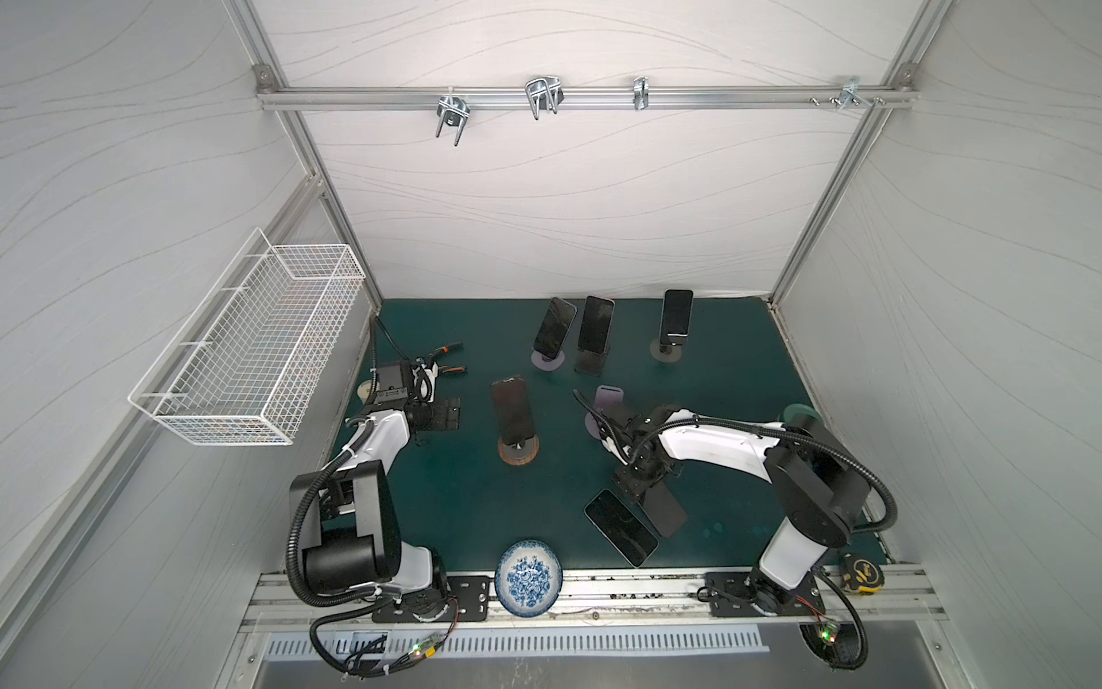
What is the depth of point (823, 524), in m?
0.468
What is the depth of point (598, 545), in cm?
81.2
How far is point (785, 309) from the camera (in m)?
1.277
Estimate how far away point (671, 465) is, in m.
0.812
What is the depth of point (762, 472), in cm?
51.0
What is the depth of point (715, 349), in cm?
114.1
